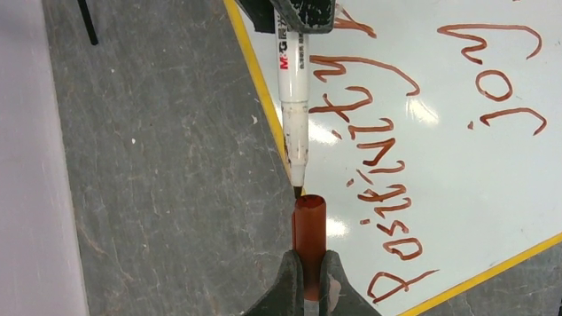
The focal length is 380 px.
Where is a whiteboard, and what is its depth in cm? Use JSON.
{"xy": [476, 154], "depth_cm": 26.7}
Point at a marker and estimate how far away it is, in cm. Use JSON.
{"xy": [290, 40], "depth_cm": 11.0}
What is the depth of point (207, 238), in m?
0.532
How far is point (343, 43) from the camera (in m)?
0.241
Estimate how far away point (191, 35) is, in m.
0.464
